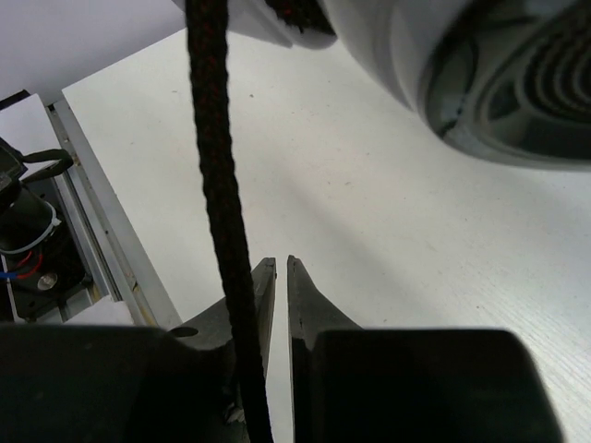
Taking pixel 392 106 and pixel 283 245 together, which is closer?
pixel 283 245

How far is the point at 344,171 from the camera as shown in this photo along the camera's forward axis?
1.236 ft

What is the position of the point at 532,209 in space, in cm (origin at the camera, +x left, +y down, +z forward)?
(-20.9, -1.5, 31.7)

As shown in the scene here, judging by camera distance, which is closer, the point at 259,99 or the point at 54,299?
the point at 54,299

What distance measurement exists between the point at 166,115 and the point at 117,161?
9.0cm

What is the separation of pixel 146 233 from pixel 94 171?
0.145m

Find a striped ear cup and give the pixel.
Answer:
[499,75]

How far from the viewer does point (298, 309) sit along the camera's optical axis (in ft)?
0.295

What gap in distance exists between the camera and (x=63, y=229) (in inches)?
15.27

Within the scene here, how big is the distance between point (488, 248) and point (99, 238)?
389 millimetres

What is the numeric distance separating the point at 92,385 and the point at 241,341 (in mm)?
41

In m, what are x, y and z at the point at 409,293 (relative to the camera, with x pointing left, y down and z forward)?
(-0.093, 0.054, 0.294)

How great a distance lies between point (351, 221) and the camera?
34.0 cm

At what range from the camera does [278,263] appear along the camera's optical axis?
328mm

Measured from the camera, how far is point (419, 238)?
319mm

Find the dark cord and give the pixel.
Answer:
(214,138)

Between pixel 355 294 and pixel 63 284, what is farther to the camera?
pixel 63 284

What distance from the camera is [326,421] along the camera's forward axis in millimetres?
28

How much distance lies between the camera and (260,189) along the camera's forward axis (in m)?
0.381
